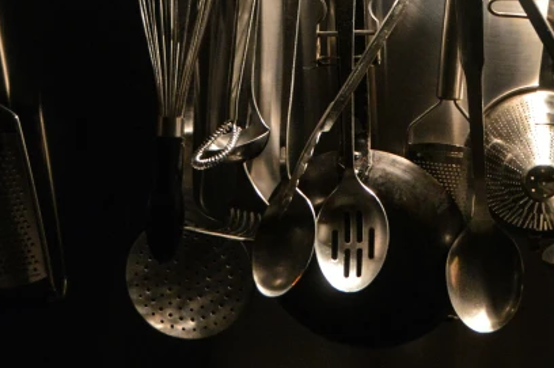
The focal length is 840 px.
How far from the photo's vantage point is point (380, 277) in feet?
2.62

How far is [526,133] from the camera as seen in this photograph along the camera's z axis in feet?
2.49

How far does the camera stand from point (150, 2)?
2.74 feet

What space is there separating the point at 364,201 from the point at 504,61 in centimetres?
21

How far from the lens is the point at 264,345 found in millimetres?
875

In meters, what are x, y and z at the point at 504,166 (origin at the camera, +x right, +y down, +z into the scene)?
(0.21, -0.02, 0.76)

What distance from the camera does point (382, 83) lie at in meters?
0.82

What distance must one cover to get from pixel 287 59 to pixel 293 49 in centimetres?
1

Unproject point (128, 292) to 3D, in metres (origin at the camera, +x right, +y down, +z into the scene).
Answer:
(-0.15, 0.11, 0.87)

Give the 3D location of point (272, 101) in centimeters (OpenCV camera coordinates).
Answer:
(0, -8, 81)

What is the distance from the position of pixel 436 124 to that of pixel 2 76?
1.47 ft

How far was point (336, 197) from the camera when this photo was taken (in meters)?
0.76

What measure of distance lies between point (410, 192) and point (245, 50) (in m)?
0.20

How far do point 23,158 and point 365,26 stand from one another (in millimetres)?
366

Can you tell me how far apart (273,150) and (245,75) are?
0.08 m

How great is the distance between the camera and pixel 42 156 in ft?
2.94

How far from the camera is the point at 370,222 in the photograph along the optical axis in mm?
756

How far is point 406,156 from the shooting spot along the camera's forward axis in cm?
81
